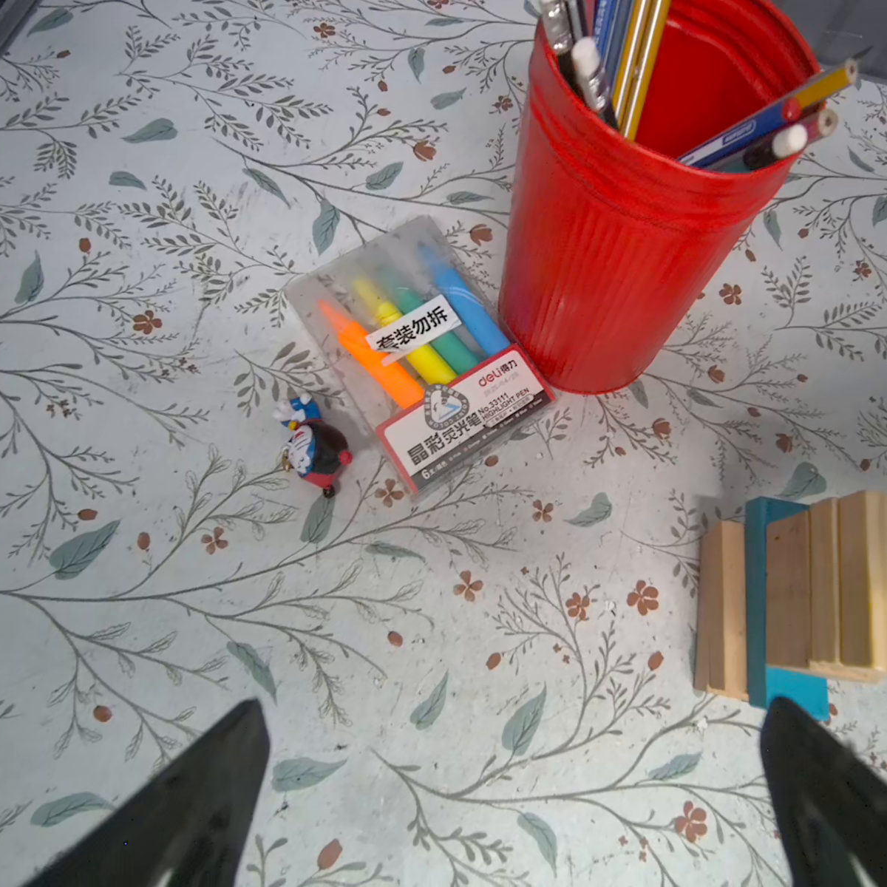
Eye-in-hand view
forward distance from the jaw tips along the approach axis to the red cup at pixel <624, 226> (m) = 0.14
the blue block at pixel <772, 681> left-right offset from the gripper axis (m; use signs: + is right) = +0.11
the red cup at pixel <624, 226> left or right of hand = right
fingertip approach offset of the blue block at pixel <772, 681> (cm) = 9
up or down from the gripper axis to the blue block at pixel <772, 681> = down
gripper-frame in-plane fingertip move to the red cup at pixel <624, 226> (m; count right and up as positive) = [+0.04, +0.07]
